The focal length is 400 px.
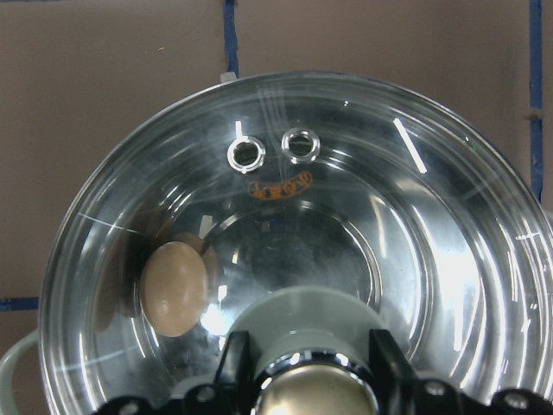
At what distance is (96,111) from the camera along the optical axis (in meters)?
0.307

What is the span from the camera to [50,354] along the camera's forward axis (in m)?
0.182

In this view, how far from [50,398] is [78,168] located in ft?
0.595

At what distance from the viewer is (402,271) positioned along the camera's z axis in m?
0.258

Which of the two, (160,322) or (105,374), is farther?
(160,322)

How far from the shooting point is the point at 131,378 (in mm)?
215

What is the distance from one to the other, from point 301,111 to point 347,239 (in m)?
0.101

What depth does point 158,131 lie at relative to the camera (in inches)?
7.31

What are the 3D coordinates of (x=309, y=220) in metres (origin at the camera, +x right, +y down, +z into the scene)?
(0.018, 0.010, 0.261)

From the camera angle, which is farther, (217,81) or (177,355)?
(217,81)

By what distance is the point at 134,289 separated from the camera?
22.7 cm

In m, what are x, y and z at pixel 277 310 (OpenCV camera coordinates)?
(-0.001, 0.040, 0.151)

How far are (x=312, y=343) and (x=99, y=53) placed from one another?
0.914ft

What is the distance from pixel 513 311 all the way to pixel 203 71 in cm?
26.0

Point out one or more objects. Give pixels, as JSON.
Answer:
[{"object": "clear glass lid", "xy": [415, 217]}]

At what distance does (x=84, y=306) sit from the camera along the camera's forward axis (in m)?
0.190

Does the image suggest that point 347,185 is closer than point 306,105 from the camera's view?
No

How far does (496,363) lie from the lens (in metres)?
0.204
